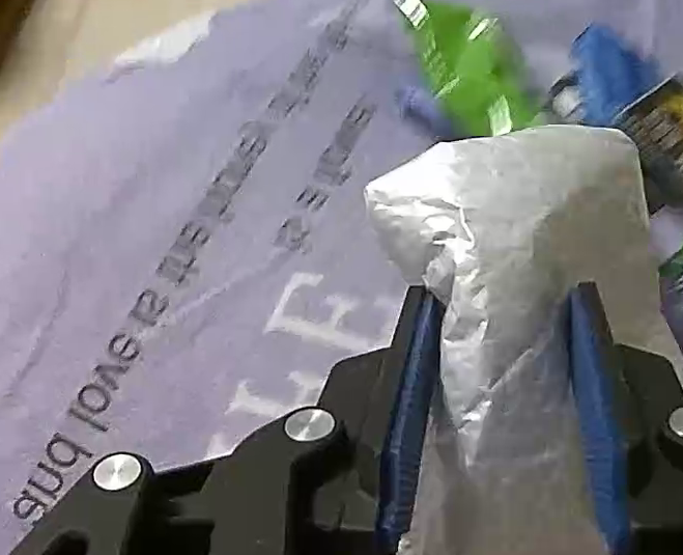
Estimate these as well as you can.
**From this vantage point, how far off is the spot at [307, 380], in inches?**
7.6 inches.

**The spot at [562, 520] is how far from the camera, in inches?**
4.0 inches.

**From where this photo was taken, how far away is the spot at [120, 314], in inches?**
7.8 inches.

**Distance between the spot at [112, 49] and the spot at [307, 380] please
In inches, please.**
62.3 inches.

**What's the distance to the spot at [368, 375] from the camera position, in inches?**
3.9 inches.

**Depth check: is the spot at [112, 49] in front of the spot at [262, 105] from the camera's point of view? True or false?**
False.

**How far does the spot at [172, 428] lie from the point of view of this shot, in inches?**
7.0 inches.

